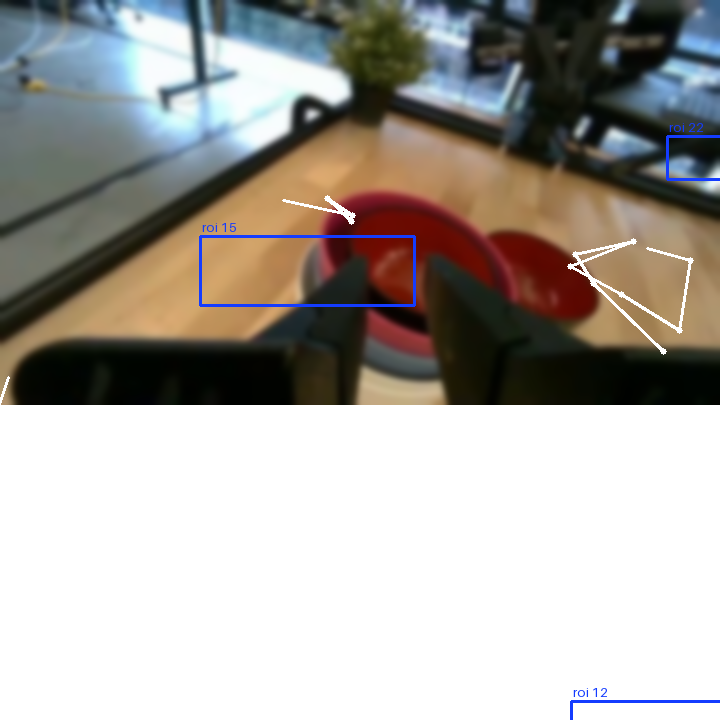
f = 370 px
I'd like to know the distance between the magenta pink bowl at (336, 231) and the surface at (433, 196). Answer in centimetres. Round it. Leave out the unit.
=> 29
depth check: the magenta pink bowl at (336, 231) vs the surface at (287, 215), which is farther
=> surface at (287, 215)
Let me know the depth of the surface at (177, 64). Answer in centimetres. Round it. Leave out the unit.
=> 299
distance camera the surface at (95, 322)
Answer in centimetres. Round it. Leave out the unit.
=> 29
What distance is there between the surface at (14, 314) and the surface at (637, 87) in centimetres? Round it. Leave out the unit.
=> 138
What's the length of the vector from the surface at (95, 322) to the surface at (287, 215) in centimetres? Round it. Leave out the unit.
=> 21
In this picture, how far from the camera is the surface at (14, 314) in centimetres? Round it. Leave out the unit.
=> 28
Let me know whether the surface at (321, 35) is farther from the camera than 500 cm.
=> nope
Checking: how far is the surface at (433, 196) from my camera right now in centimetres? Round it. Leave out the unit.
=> 53
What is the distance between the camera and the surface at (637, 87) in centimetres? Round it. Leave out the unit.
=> 104
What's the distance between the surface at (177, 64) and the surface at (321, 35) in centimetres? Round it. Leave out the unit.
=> 129
